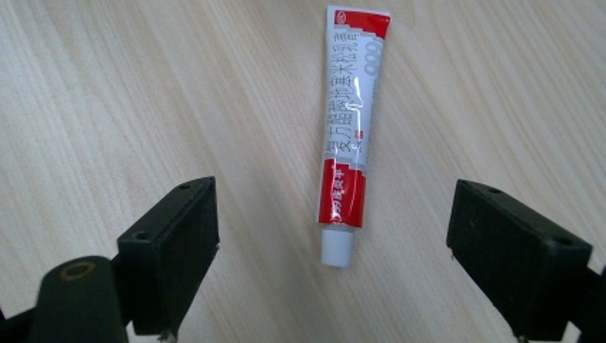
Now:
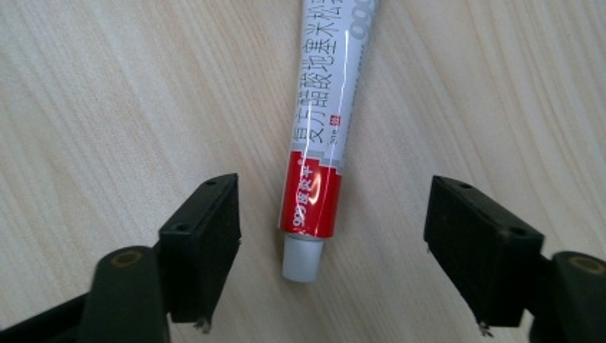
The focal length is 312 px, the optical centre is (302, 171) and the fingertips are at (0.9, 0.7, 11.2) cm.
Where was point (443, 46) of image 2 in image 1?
[434, 83]
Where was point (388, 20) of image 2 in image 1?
[390, 65]
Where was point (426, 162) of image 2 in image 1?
[431, 171]
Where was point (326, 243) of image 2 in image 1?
[355, 236]
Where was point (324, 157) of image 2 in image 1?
[352, 162]
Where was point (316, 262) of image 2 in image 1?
[349, 250]
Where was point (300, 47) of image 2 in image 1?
[327, 82]
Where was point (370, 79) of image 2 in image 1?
[380, 107]
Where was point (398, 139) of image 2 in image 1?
[406, 154]
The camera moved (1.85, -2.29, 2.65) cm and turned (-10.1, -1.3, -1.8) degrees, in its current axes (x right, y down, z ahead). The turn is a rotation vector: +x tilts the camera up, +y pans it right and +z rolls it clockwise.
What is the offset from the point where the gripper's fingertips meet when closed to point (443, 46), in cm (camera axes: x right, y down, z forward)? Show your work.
Same point in image 1: (434, 83)
Lens distortion: small
Without the rotation = (434, 83) rotated by (10.1, 1.3, 1.8) degrees = (456, 23)
Shift in y = 23 − 46 = -23 px
Pixels from centre = 23 − 171 = -148 px
Depth = (focal length × move down − pixels from centre × move ahead) ÷ shift = (312 × (-2.29) − (-148) × 2.65) ÷ (-23) = (-714.48 − (-392.2)) ÷ (-23) = -322.28 ÷ (-23) = 14.0 cm
Right of the camera = (x − centre x) × depth ÷ focal length = (443 − 302) × 14.0 ÷ 312 = 6.3 cm
Down from the camera = (y − centre y) × depth ÷ focal length = (46 − 171) × 14.0 ÷ 312 = -5.6 cm
Offset = (right, down, depth) − fingertips = (6.3, -5.6, 14.0) − (0.9, 0.7, 11.2) = (5.4, -6.3, 2.8) cm
If I closed now, would that point be between the fingertips? no
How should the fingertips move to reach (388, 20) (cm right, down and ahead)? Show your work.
Same point in image 1: (390, 65)
Lens distortion: small
Without the rotation = (390, 65) rotated by (10.1, 1.3, 1.8) degrees = (410, 1)
Shift in x = 410 − 388 = 22 px
Pixels from centre = 410 − 302 = 108 px
Depth = (focal length × move right − pixels from centre × move ahead) ÷ shift = (312 × 1.85 − 108 × 2.65) ÷ 22 = (577.2 − 286.2) ÷ 22 = 291 ÷ 22 = 13.2 cm
Right of the camera = (x − centre x) × depth ÷ focal length = (388 − 302) × 13.2 ÷ 312 = 3.6 cm
Down from the camera = (y − centre y) × depth ÷ focal length = (20 − 171) × 13.2 ÷ 312 = -6.4 cm
Offset = (right, down, depth) − fingertips = (3.6, -6.4, 13.2) − (0.9, 0.7, 11.2) = (2.7, -7.1, 2.0) cm
If I closed now, would that point be between the fingertips? no
